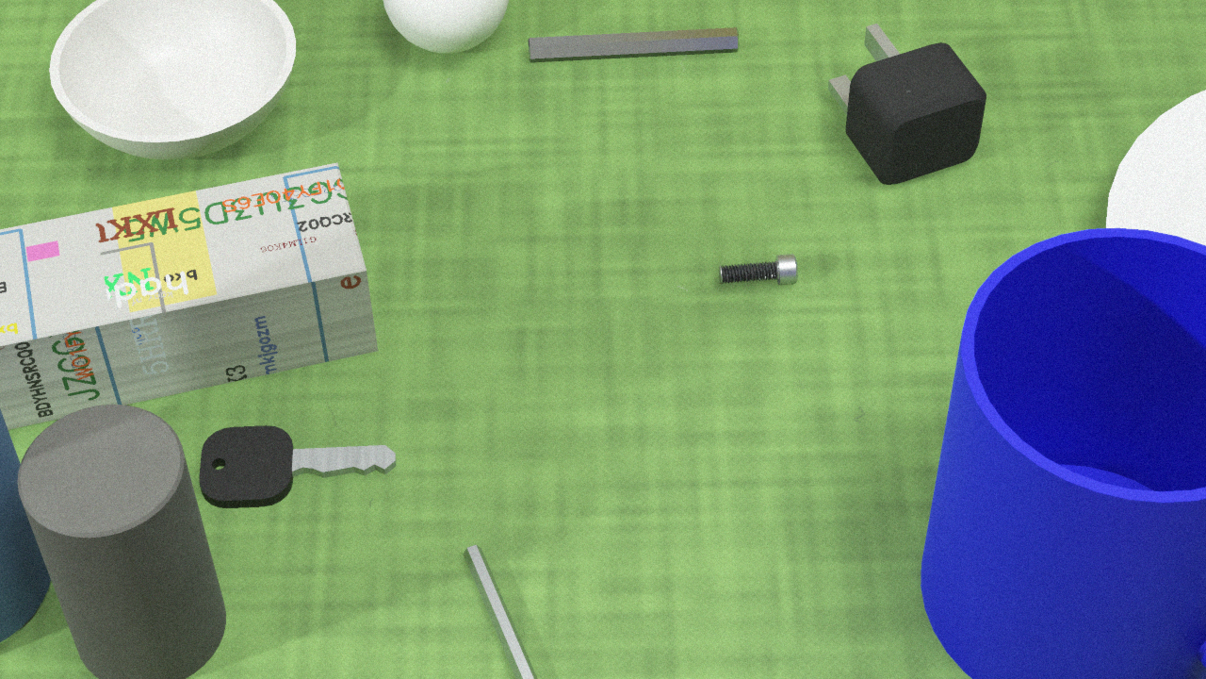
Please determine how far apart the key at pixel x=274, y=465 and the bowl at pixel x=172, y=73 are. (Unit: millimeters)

approximately 171 millimetres

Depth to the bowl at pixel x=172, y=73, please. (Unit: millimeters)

approximately 731 millimetres

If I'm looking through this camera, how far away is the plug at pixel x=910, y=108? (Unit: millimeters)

approximately 674 millimetres

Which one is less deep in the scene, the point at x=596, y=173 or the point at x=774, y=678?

the point at x=774, y=678

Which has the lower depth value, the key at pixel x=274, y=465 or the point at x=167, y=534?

the point at x=167, y=534

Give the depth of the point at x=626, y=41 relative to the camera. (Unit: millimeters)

approximately 733 millimetres

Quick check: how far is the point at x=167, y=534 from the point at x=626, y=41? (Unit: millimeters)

approximately 270 millimetres

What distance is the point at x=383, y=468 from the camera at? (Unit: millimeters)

approximately 625 millimetres

